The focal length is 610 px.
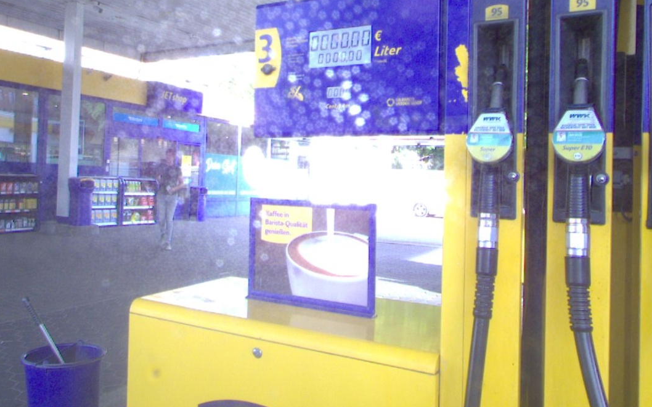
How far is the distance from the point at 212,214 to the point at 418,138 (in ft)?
54.8

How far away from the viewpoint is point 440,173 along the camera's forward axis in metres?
1.28

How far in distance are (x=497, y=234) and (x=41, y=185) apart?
28.0ft

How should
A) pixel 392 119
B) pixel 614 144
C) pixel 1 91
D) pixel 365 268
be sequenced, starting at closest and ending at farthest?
pixel 614 144 < pixel 392 119 < pixel 365 268 < pixel 1 91

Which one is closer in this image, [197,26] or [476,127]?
[476,127]

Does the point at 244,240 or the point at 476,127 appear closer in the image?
the point at 476,127

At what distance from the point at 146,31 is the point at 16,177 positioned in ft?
15.8

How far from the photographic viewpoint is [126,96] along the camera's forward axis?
14.1 metres

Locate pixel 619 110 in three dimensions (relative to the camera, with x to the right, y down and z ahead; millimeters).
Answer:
(545, -172, 1216)

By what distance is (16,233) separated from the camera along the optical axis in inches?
428

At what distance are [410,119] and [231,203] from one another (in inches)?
696

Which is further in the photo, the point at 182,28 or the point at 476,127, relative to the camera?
the point at 182,28

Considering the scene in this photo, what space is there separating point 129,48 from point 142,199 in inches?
180

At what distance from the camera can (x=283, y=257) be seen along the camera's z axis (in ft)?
36.4

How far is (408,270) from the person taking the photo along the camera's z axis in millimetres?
10329

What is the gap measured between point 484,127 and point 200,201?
617 inches

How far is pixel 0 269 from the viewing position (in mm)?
7880

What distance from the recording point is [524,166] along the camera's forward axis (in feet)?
4.24

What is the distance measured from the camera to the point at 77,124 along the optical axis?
38.7ft

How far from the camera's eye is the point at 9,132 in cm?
1643

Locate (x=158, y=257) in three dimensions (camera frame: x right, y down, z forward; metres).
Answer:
(-2.86, 0.88, 10.13)

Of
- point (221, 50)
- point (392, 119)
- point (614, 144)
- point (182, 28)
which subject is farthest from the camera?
point (221, 50)

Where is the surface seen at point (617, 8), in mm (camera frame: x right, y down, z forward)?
(538, -353, 1190)
